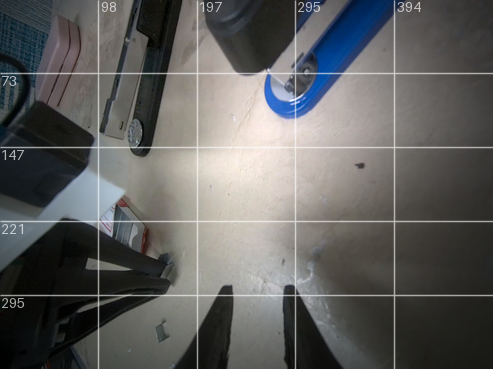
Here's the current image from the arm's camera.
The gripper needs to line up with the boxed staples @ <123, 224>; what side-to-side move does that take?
For the boxed staples @ <123, 224>: 5.7 in to the left.
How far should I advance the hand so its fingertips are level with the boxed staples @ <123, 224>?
4.8 in more.
